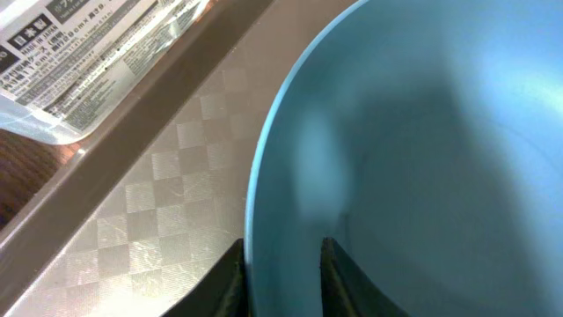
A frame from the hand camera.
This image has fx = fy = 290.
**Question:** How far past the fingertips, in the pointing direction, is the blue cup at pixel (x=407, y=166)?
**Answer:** 4.2 cm

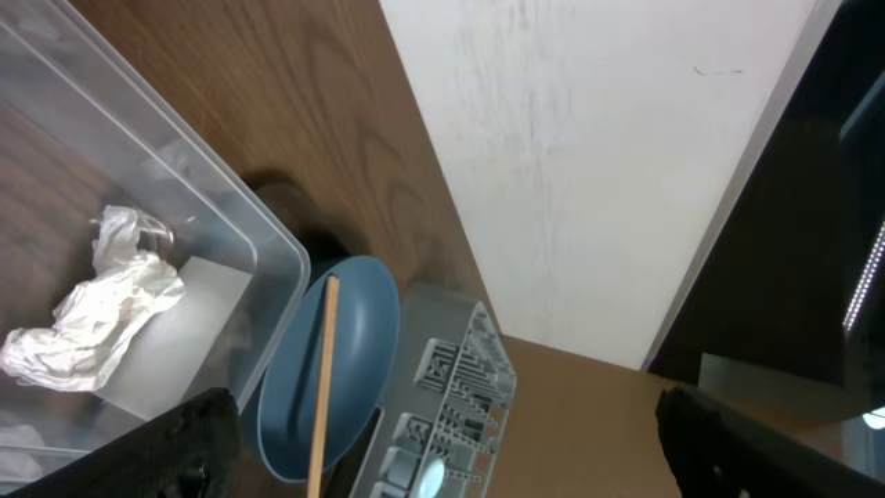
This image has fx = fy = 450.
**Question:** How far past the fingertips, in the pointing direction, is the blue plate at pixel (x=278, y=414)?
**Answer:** 22.9 cm

